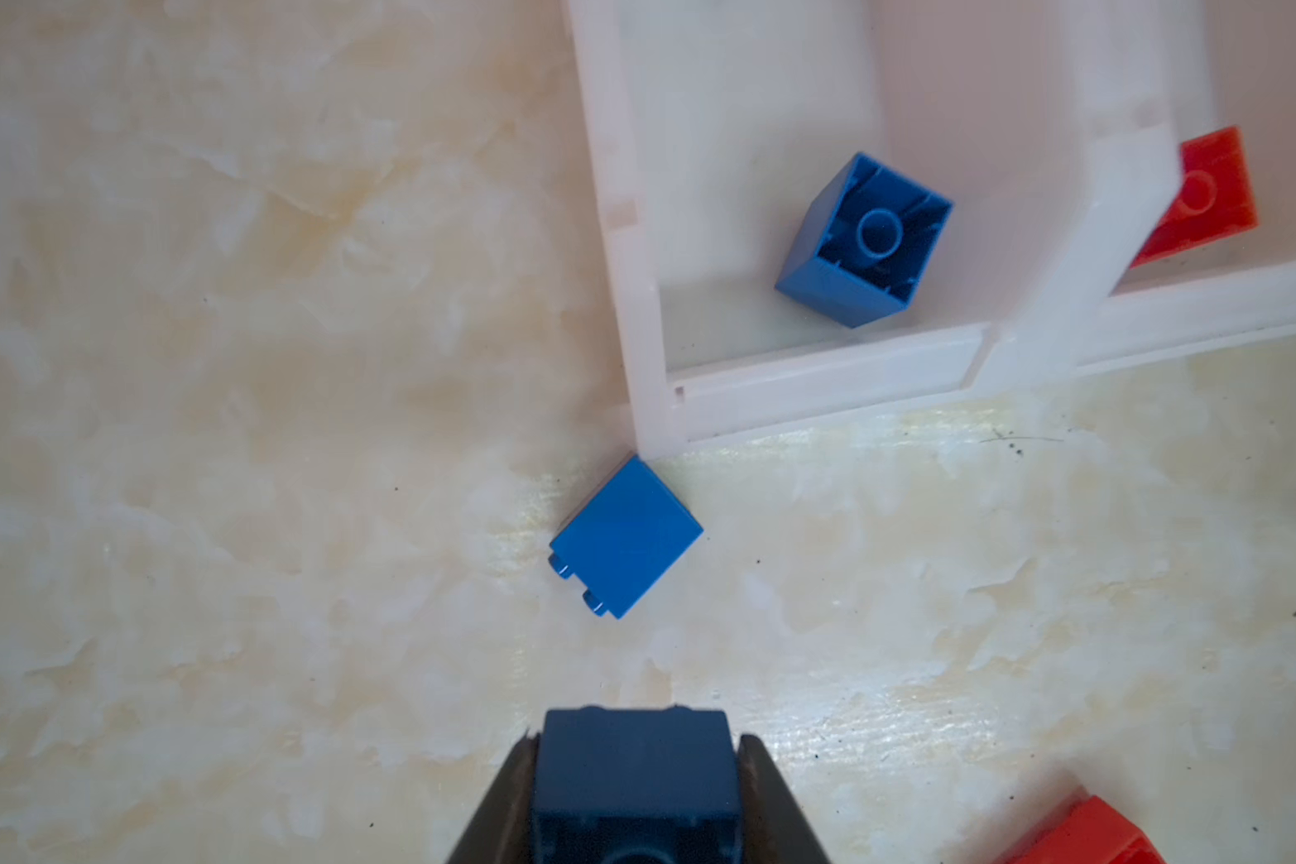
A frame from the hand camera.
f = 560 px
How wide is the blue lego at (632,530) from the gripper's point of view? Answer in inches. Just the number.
1.5
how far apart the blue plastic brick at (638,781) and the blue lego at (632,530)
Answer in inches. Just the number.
4.0
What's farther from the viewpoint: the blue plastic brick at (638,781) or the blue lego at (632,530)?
blue lego
